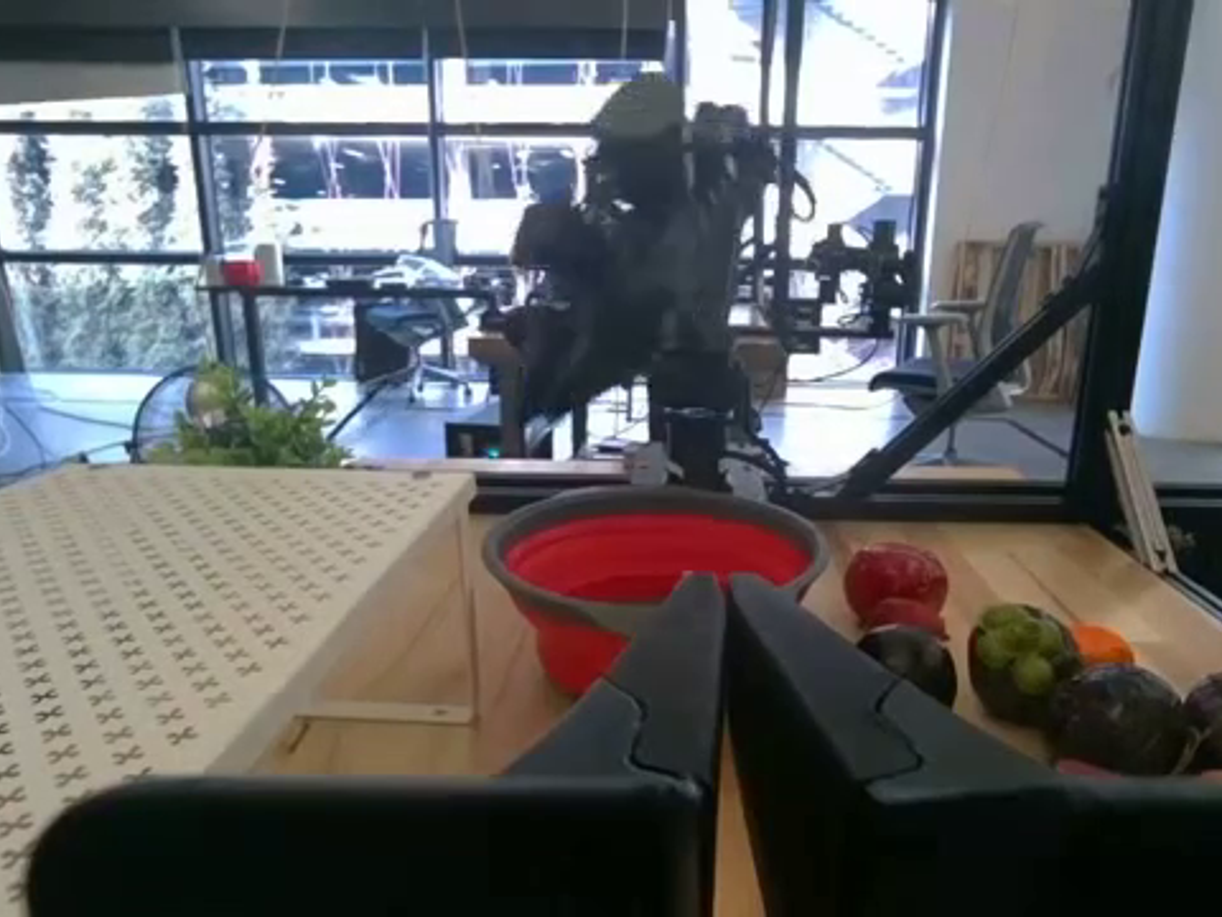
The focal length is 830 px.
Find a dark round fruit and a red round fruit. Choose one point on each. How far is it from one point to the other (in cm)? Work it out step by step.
Dark round fruit: pixel (897, 645), depth: about 43.8 cm
Red round fruit: pixel (892, 571), depth: about 53.8 cm
Gap in the image plane: about 3.7 cm
Depth gap = 53.8 - 43.8 = 10.0 cm
Distance = sqrt(gap in the image plane^2 + depth gap^2) = sqrt(3.7^2 + 10.0^2) = 10.7 cm
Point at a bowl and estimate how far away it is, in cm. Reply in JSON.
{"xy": [591, 551], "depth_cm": 55.5}
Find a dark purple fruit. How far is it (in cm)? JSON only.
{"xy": [1118, 729], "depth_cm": 37.3}
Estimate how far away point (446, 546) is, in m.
0.698
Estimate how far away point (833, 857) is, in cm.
6.3
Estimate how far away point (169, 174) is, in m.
4.317
